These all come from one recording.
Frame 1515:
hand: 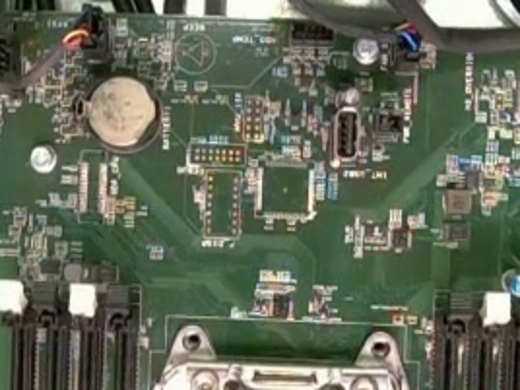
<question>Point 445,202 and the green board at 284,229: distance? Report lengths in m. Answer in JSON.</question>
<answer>{"value_m": 0.048}</answer>
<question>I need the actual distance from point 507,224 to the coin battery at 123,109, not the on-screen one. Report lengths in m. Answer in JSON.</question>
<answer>{"value_m": 0.118}</answer>
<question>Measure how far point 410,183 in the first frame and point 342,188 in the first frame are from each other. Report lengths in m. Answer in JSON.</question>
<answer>{"value_m": 0.020}</answer>
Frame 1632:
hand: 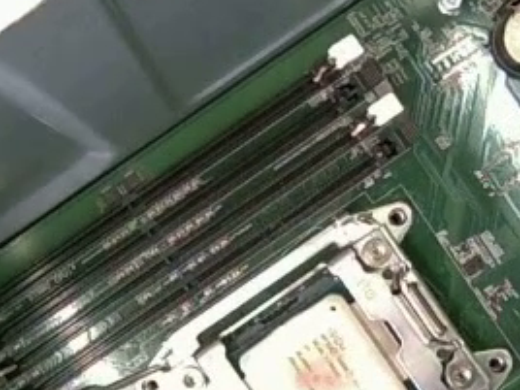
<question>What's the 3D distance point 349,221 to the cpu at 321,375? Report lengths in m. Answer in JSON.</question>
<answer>{"value_m": 0.048}</answer>
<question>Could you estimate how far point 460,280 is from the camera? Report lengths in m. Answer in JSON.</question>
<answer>{"value_m": 0.240}</answer>
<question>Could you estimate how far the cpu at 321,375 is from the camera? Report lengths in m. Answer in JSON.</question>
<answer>{"value_m": 0.230}</answer>
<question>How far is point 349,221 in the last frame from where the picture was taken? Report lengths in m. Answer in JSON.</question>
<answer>{"value_m": 0.239}</answer>
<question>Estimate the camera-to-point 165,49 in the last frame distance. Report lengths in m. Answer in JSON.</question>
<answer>{"value_m": 0.180}</answer>
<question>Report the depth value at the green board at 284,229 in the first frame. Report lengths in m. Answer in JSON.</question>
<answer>{"value_m": 0.228}</answer>
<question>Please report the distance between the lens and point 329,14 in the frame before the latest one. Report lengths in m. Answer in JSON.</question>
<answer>{"value_m": 0.244}</answer>
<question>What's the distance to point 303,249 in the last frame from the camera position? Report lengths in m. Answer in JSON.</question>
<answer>{"value_m": 0.239}</answer>
